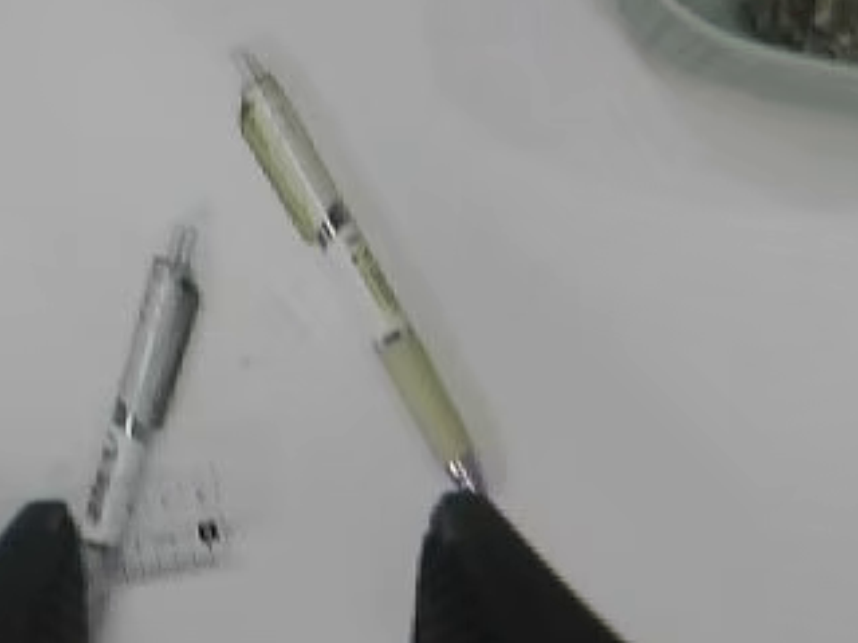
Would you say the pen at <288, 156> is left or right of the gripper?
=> right
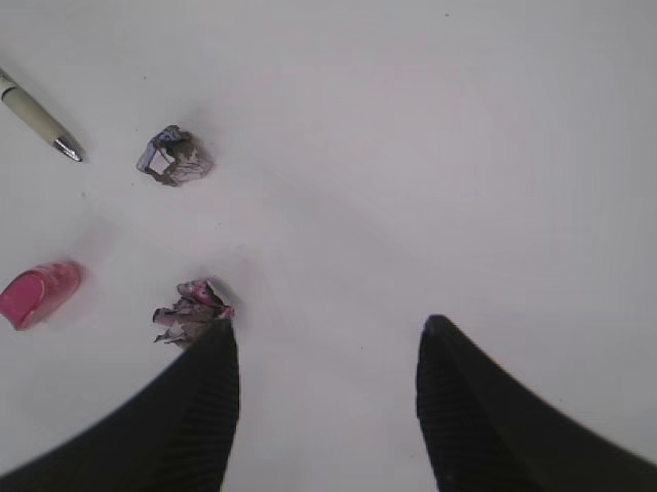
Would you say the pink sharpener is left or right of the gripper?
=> left
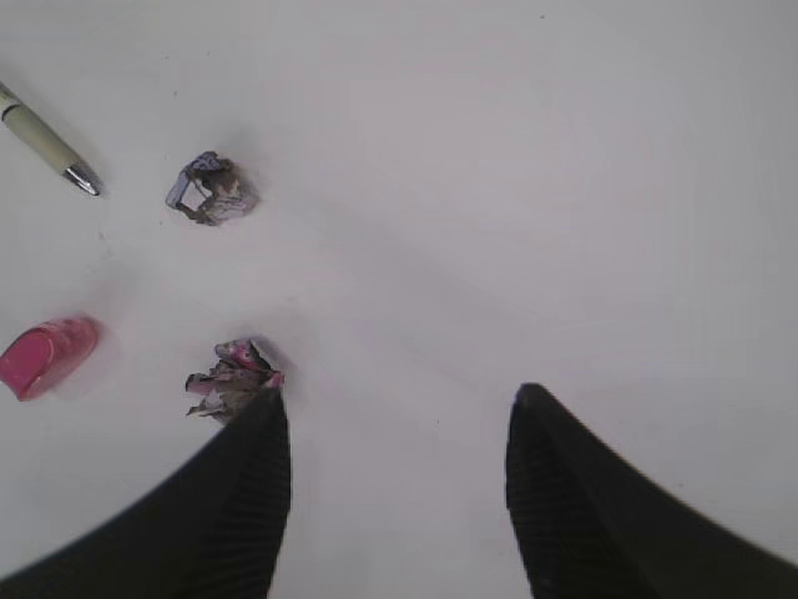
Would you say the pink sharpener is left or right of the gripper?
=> left
